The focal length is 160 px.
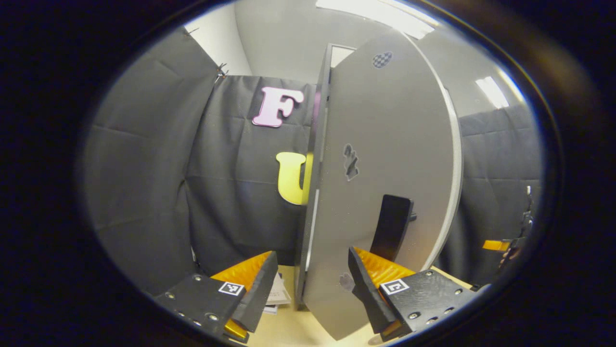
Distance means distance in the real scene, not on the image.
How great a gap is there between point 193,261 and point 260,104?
3.794ft

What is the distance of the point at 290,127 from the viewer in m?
0.876

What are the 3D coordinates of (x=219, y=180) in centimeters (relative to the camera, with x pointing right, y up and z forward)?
(-46.3, -2.6, 71.0)

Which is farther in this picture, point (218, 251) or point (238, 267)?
point (218, 251)

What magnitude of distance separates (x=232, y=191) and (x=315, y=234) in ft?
1.891

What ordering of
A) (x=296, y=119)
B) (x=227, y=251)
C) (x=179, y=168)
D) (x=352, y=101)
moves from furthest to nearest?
(x=296, y=119) > (x=227, y=251) > (x=179, y=168) > (x=352, y=101)

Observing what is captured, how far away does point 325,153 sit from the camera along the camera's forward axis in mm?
336

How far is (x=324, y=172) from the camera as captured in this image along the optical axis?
1.088 feet

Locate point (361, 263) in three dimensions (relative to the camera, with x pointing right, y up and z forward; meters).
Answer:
(0.044, -0.080, 0.100)

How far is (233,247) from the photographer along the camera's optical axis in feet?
2.283

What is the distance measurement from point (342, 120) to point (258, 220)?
0.696 meters

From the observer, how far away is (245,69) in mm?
1663

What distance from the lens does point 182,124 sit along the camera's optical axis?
0.549 meters

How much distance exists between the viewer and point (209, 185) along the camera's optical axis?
0.685 meters

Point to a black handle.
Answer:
(392,226)

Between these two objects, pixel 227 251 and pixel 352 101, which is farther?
pixel 227 251

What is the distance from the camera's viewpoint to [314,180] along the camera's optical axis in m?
0.339

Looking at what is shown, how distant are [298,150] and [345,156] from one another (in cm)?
62.3
